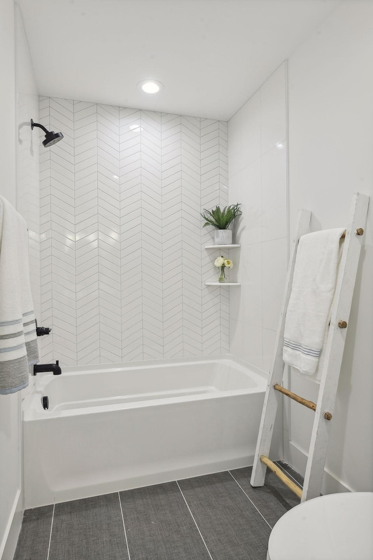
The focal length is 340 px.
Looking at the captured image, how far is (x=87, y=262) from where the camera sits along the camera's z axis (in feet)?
8.90

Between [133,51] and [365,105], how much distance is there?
1373mm

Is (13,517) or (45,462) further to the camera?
(45,462)

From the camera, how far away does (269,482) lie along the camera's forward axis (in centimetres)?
202

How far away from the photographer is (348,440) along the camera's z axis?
5.54 feet

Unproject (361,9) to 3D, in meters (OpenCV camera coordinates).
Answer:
(0.82, -1.27, 1.61)

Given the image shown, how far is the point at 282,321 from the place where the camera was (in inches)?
78.1

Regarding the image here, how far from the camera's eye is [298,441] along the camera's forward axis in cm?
212

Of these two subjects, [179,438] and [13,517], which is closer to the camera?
[13,517]

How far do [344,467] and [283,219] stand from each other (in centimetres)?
144

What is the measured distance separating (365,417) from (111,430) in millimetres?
1313

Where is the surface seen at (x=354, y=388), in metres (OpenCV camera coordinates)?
(0.81, 0.52, 1.67)

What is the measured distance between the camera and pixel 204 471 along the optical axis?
211 cm

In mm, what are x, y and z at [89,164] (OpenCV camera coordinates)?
(-767, -910, 2723)

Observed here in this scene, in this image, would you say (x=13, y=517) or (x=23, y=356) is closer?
(x=23, y=356)

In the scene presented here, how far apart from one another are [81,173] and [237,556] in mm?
2583

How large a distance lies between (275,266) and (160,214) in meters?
1.09

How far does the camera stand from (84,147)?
107 inches

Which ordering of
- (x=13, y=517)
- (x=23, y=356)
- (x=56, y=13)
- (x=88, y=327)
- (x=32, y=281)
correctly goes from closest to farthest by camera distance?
1. (x=23, y=356)
2. (x=13, y=517)
3. (x=56, y=13)
4. (x=32, y=281)
5. (x=88, y=327)

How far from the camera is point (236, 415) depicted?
2.17 m

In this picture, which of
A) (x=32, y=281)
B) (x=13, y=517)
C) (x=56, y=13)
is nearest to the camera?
(x=13, y=517)

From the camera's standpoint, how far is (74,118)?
8.82 ft

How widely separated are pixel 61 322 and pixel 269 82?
91.0 inches
